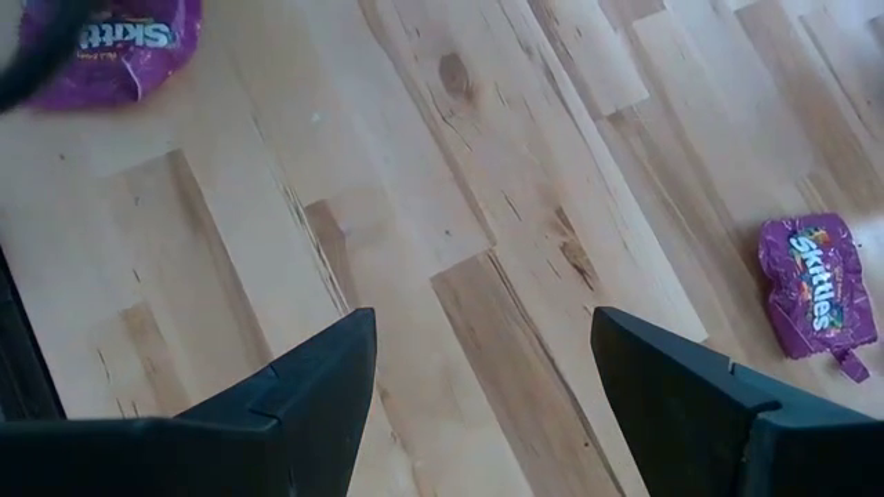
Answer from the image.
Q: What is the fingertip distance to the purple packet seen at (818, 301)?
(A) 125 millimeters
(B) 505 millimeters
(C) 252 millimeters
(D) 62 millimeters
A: C
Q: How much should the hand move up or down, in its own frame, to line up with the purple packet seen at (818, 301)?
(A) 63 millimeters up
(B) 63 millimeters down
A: B
